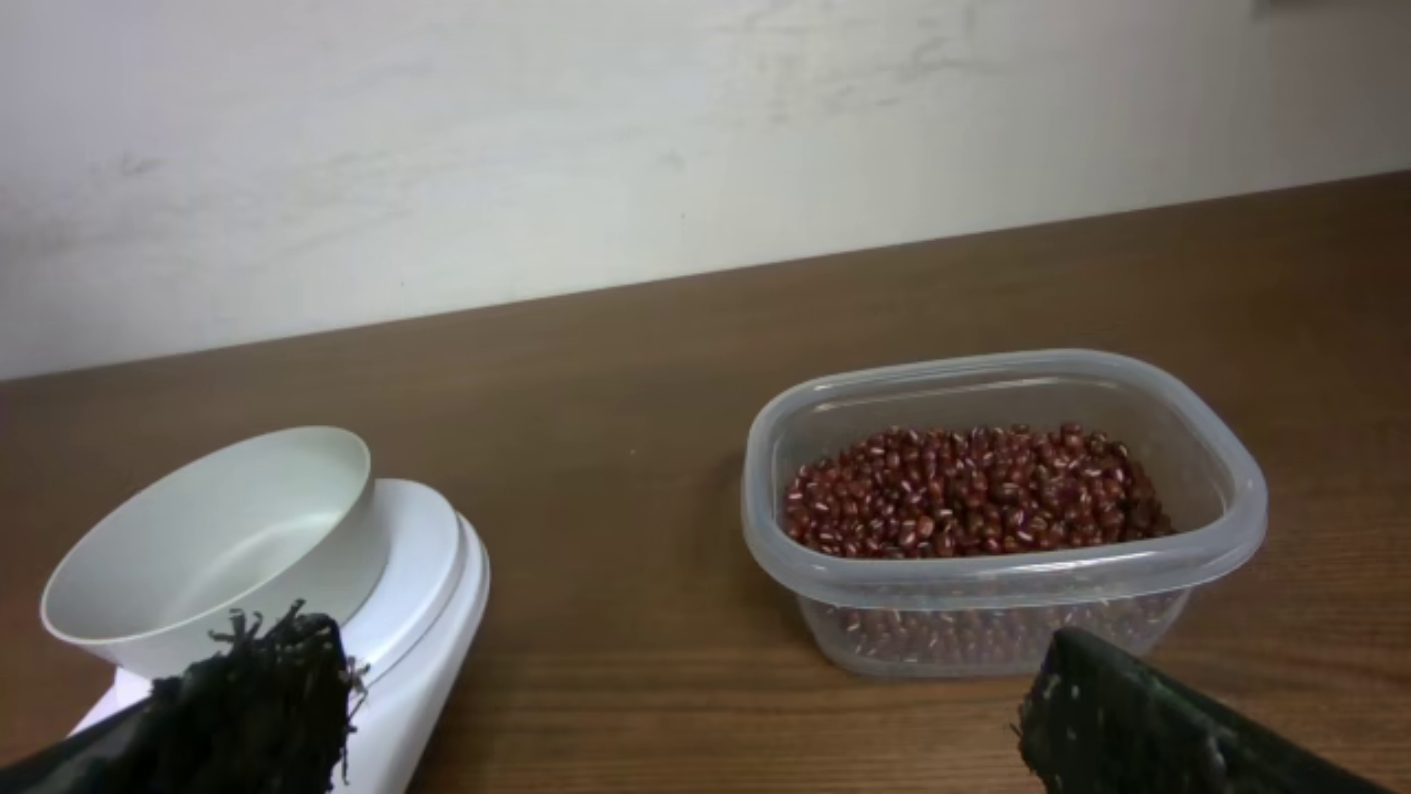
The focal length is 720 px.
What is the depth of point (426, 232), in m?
0.613
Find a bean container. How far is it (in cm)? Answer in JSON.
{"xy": [929, 618], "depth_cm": 22.6}
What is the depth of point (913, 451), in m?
0.289
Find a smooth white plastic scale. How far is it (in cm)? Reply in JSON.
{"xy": [408, 631], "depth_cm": 27.7}
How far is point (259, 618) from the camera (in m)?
0.244
